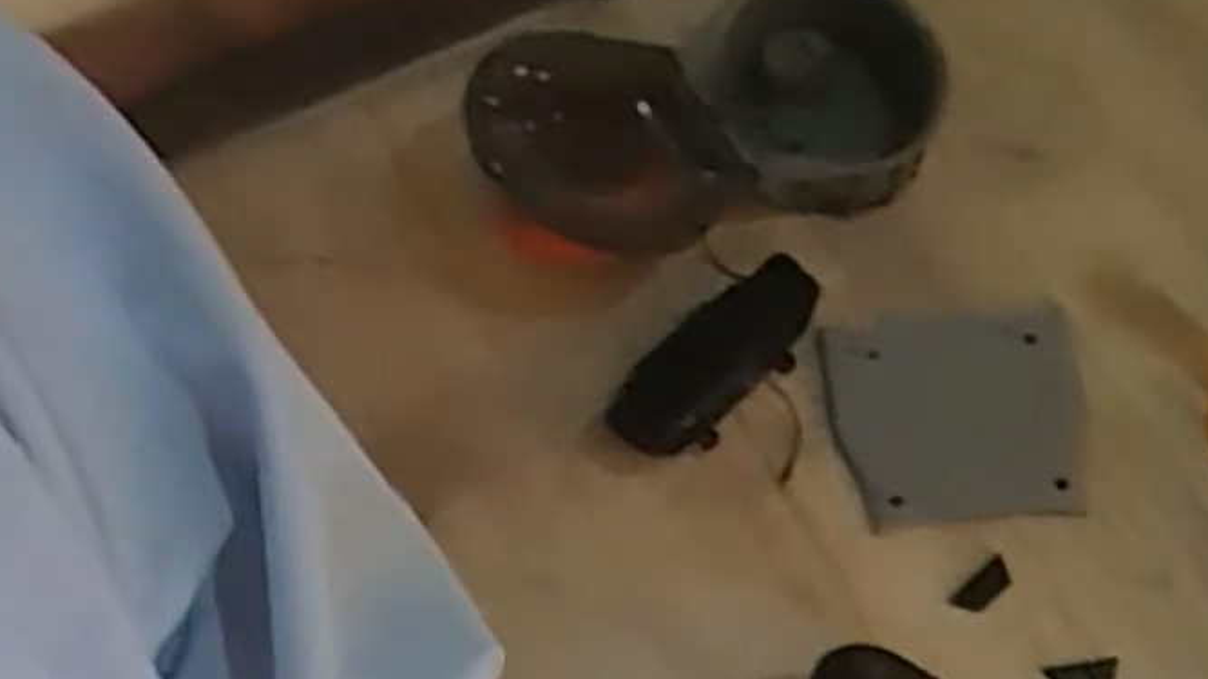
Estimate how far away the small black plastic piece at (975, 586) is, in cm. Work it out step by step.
Edge pixels: (951, 606), (1003, 557)
Real size ≈ 7.8 cm
Apparent size = √((1003 - 951)² + (606 - 557)²) = 71 px
Focal length ≈ 1360 px
Distance from the camera = focal length · real size / apparent size = 1360 · 7.8 / 71 = 149.4 cm
